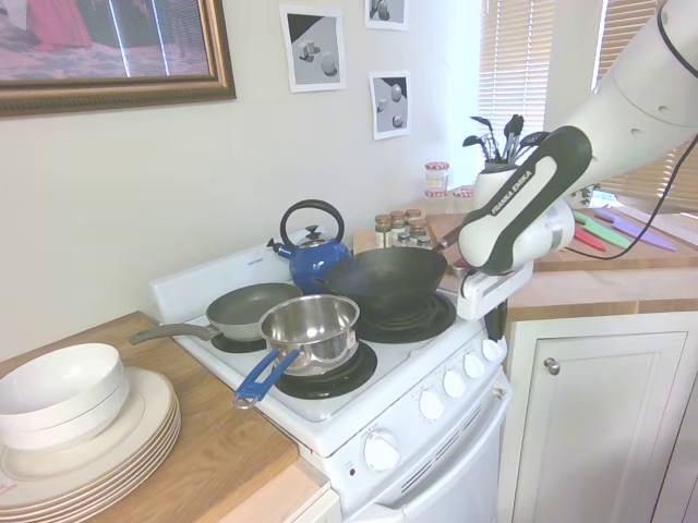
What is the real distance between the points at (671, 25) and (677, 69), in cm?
3.8
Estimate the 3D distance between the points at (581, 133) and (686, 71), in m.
0.10
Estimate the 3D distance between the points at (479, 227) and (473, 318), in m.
0.21
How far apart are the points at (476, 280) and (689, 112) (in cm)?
38.7
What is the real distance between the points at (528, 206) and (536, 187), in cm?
2.5
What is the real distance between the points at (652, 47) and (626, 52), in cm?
3.4
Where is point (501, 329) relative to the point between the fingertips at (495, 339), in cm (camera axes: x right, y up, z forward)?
0.4, 2.3, -1.9
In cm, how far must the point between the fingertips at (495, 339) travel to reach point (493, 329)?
3.6
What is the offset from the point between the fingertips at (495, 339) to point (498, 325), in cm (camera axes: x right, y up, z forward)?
-0.4, 3.3, -2.9
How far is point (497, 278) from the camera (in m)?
0.76
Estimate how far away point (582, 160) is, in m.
0.46
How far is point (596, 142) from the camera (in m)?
0.46
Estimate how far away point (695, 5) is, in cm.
36.2
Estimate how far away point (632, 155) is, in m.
0.45
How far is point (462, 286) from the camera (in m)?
0.73
